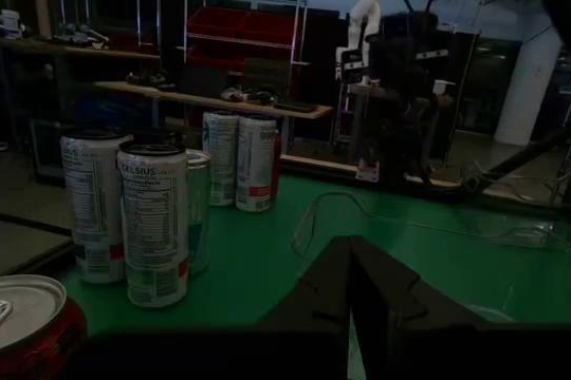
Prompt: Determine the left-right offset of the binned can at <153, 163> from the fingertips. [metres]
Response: 0.14 metres to the left

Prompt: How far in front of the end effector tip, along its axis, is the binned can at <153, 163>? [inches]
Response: ~7 inches

